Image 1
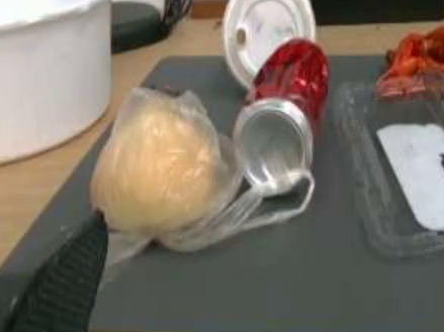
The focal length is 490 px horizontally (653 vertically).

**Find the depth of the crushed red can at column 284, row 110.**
31.4 centimeters or so.

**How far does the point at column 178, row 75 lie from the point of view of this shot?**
Estimated at 57.0 centimeters.

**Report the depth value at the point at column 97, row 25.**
43.5 centimeters or so.

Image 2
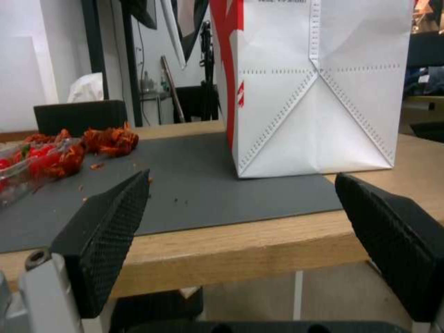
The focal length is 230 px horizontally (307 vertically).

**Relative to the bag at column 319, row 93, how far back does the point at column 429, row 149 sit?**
It's 7.3 centimeters farther away.

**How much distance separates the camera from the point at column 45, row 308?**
Maybe 6.1 centimeters.

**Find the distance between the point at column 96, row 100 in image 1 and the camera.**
46.8 centimeters from the camera.

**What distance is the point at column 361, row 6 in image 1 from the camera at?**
Around 69.0 centimeters.

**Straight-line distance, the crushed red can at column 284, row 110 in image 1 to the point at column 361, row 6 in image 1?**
About 43.3 centimeters.

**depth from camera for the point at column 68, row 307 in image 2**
Around 6.3 centimeters.

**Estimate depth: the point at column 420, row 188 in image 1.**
32.6 centimeters or so.

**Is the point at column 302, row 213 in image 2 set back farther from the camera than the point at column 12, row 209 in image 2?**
No

